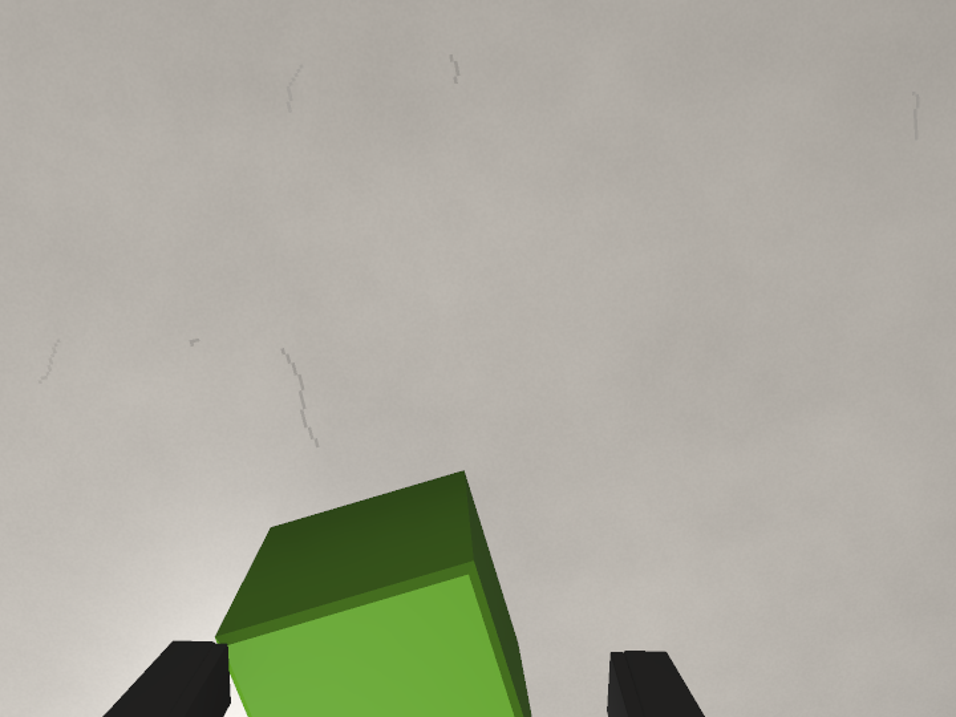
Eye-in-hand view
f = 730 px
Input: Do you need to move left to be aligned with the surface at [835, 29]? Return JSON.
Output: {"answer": false}
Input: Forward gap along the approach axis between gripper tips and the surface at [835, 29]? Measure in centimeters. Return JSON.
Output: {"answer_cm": 5.6}
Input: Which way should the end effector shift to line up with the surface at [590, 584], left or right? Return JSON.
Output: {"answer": "right"}
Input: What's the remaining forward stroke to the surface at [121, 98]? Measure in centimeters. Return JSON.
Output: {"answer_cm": 4.6}
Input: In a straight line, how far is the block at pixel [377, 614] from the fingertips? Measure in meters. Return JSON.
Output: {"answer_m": 0.013}
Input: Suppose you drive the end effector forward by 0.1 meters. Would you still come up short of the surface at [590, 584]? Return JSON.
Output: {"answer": false}
